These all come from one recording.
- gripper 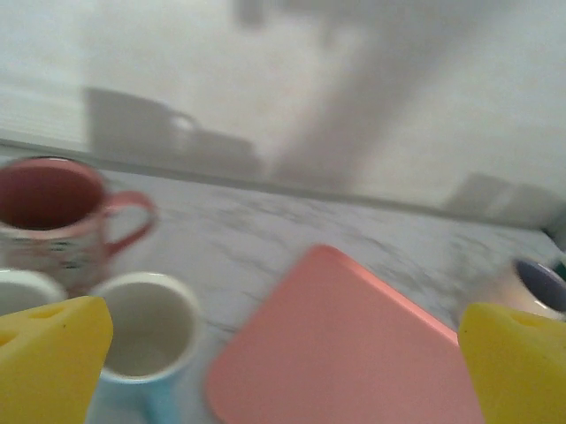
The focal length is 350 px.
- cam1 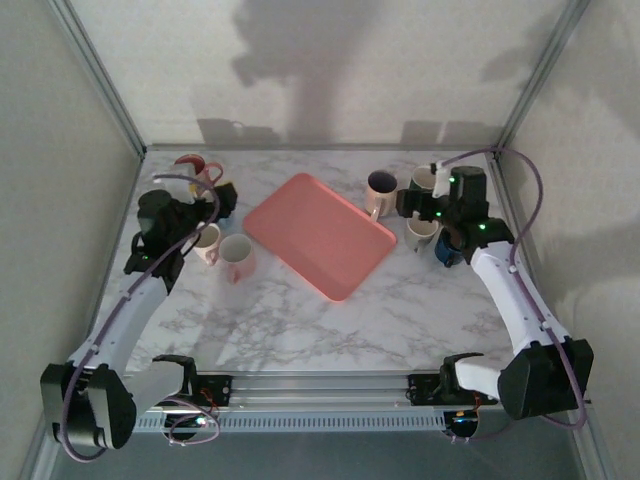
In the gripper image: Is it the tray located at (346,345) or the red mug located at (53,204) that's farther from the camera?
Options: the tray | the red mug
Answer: the tray
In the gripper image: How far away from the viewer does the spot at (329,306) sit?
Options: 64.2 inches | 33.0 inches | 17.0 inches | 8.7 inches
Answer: 17.0 inches
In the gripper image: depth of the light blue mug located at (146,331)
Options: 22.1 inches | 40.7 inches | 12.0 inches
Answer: 12.0 inches
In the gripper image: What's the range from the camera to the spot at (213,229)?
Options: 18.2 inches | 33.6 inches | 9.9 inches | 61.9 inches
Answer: 18.2 inches
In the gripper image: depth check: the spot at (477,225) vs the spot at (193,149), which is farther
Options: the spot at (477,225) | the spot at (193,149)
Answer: the spot at (477,225)
